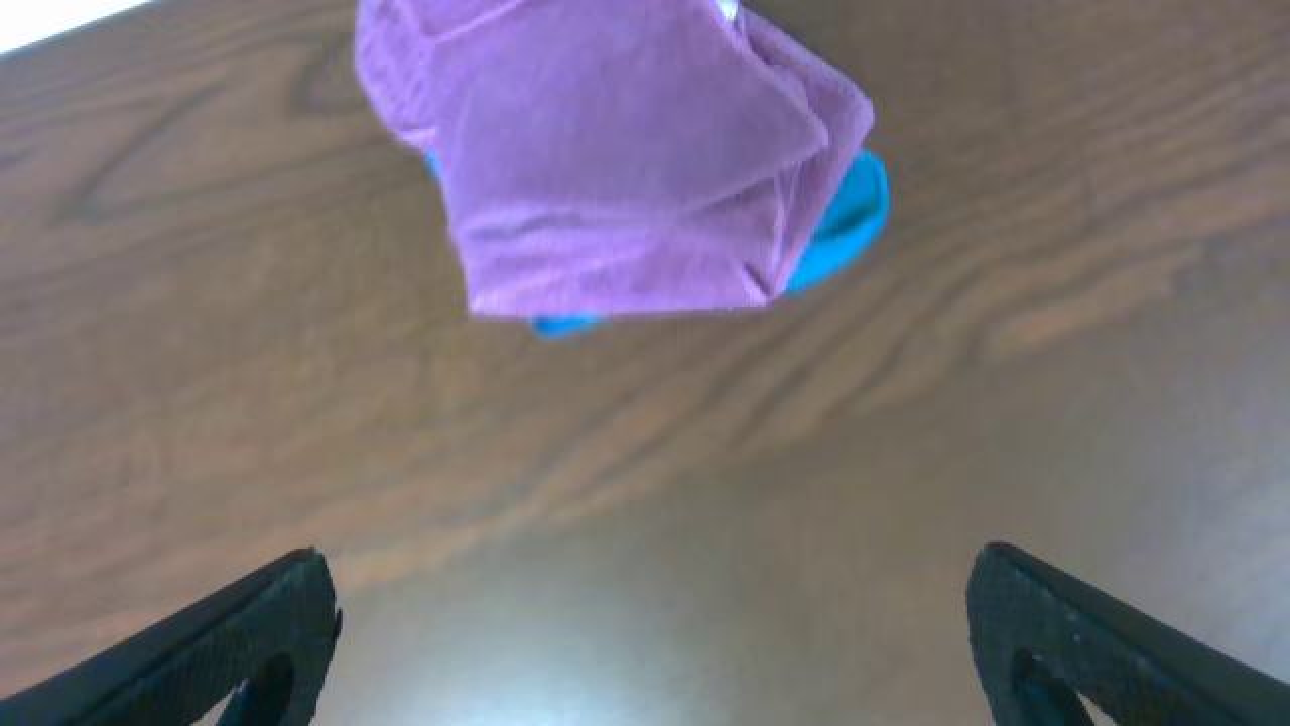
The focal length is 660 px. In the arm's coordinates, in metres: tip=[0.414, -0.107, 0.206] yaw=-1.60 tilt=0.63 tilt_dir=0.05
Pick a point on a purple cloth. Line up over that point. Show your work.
Purple cloth: at (637, 130)
Spot straight below the gripper: (664, 525)
Offset right in the picture: about -0.010 m
Offset up in the picture: about 0.162 m
Picture right, in the arm's axes = (cos(yaw), sin(yaw)) = (cos(-1.60), sin(-1.60)) = (-0.029, -1.000)
Picture up, in the arm's axes = (-sin(yaw), cos(yaw)) = (1.000, -0.029)
Move = offset right * picture right + offset up * picture up = -0.010 * (-0.029, -1.000) + 0.162 * (1.000, -0.029) = (0.162, 0.005) m
Goal = tip + move = (0.414, -0.107) + (0.162, 0.005) = (0.576, -0.102) m
Distance to move = sqrt(0.162^2 + 0.005^2) = 0.162 m
Already lined up (within 0.02 m)? 0.162 >= 0.02, so no
